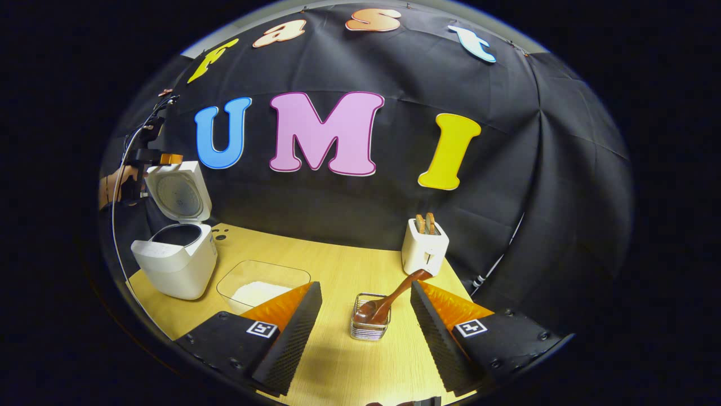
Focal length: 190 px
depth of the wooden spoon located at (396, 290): 29.0 cm
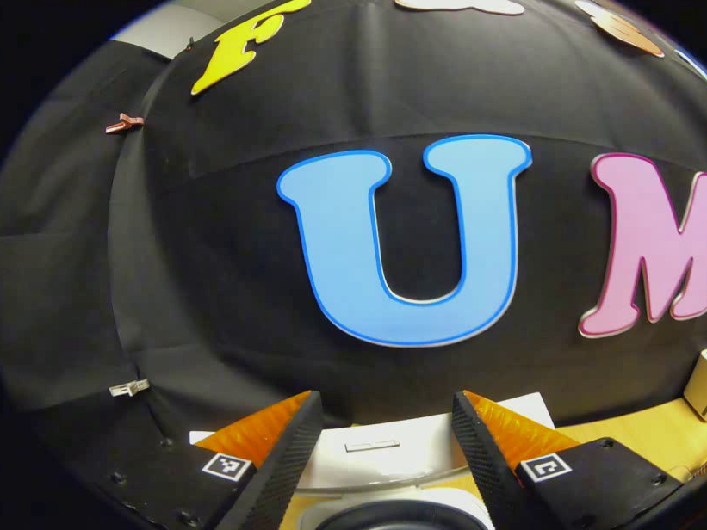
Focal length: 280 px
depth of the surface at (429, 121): 30.2 cm
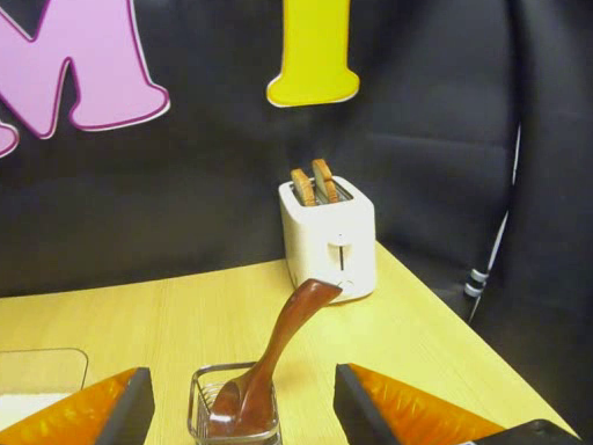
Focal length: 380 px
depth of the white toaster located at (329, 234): 48.4 cm
